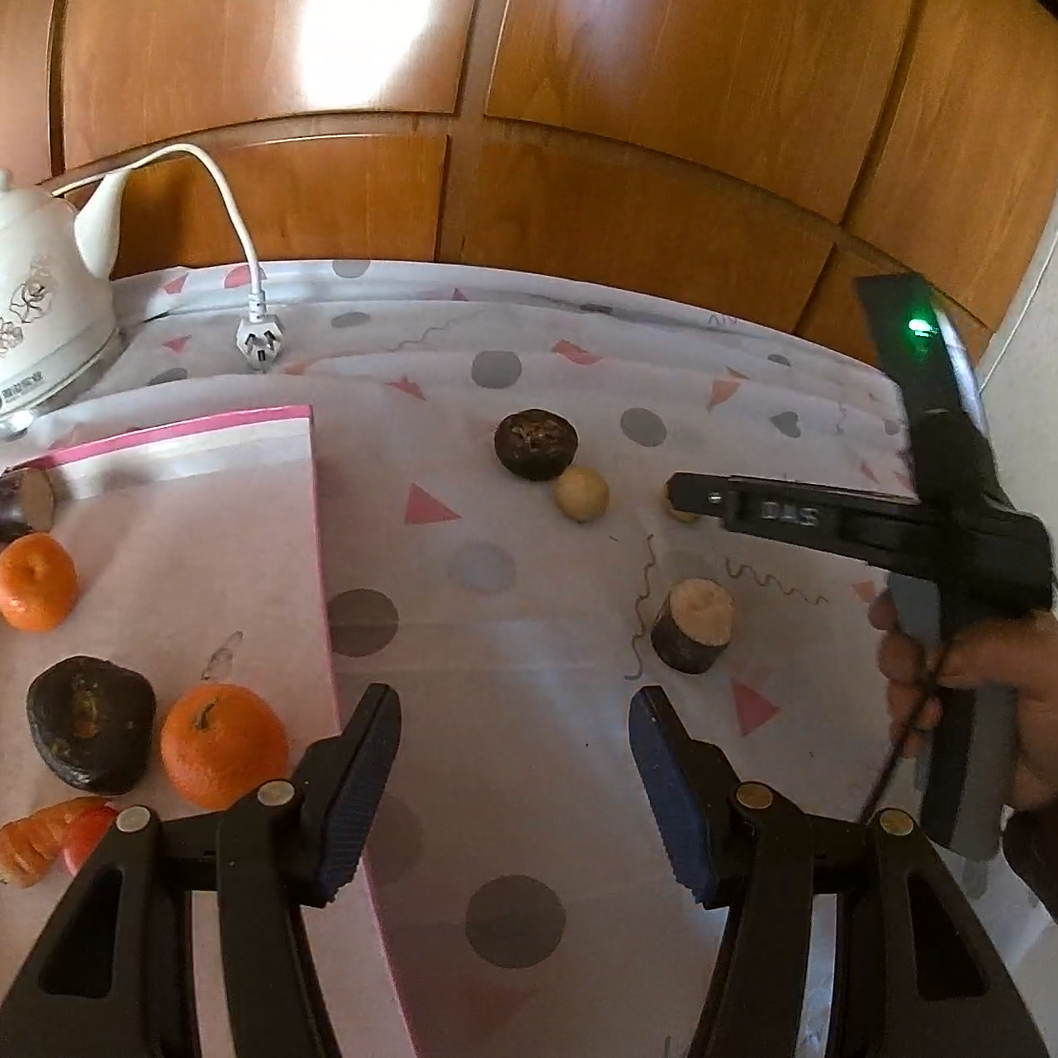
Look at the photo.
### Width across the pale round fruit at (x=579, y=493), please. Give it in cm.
approx. 2.8 centimetres

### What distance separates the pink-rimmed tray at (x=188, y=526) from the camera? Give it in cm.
approx. 19.3 centimetres

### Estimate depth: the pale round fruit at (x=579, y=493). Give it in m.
approx. 0.234 metres

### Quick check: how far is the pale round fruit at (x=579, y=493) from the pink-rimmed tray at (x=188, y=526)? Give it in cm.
approx. 18.1 centimetres

